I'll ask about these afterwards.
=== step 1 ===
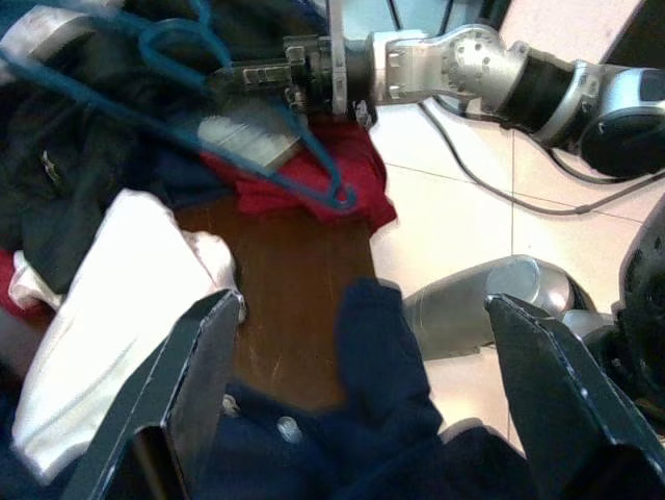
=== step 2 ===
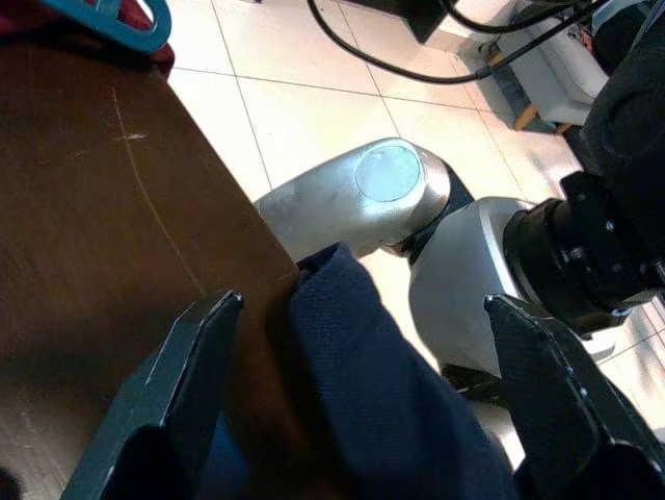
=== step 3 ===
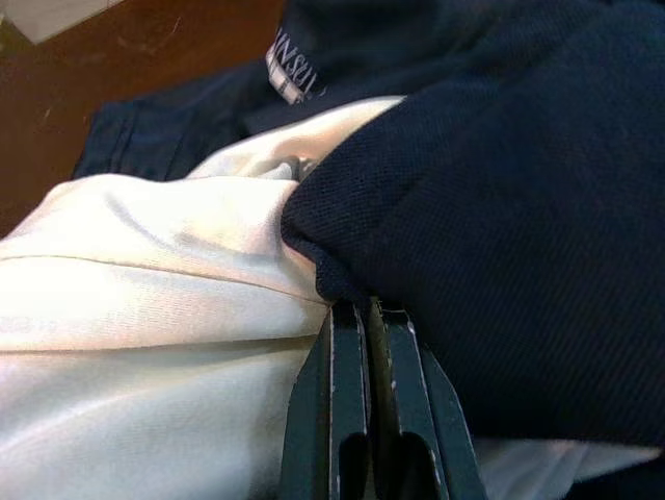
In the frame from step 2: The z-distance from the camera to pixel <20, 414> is 108 mm.
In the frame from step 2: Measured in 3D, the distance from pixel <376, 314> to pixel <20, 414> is 105 mm.
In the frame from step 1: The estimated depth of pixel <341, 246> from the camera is 409 mm.
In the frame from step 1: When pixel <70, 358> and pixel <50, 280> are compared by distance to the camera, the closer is pixel <70, 358>.
